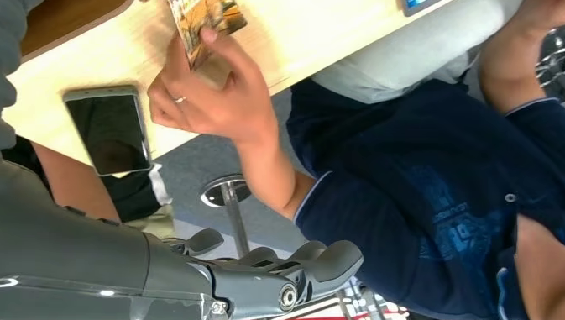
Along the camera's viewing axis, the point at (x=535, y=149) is 24.5 in out.
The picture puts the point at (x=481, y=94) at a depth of 28.3 in.
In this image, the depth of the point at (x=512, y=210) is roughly 22.7 in.
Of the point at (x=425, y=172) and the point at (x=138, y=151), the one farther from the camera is the point at (x=425, y=172).
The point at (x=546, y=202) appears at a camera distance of 23.0 in.
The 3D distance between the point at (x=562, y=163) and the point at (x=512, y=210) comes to 5.2 in.
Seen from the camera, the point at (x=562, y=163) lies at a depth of 24.5 in.
